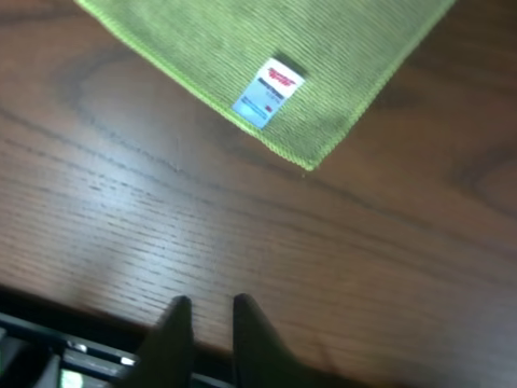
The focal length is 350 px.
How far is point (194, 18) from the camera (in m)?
0.19
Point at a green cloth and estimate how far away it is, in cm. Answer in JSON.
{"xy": [344, 41], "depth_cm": 18.1}
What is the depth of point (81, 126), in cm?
21.7
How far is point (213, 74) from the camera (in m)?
0.19
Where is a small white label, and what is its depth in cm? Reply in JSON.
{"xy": [277, 82], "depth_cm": 19.1}
